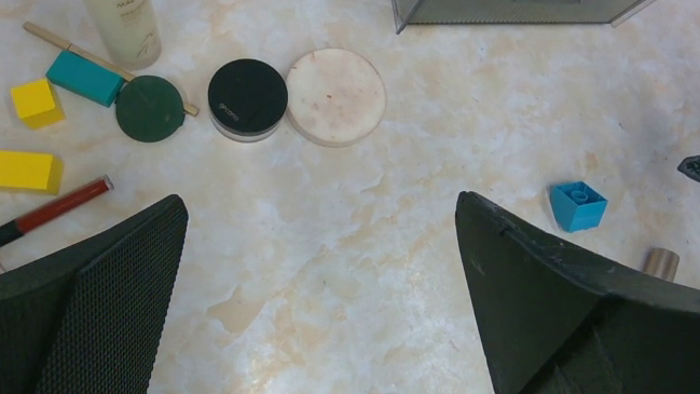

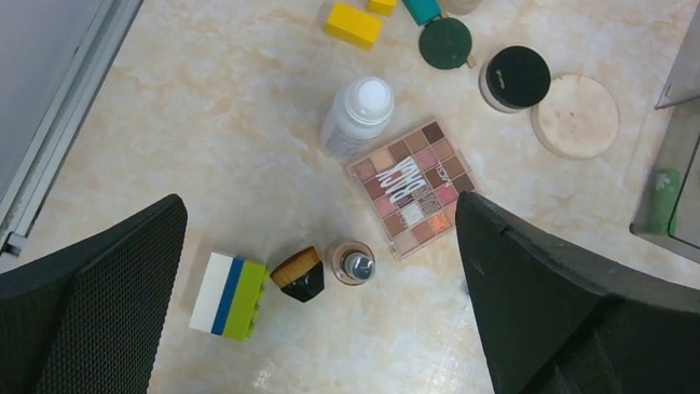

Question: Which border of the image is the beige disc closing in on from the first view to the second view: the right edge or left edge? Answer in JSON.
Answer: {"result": "right edge"}

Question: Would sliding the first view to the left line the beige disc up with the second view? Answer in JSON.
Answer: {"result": "no"}

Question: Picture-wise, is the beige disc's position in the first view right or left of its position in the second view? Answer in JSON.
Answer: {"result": "left"}

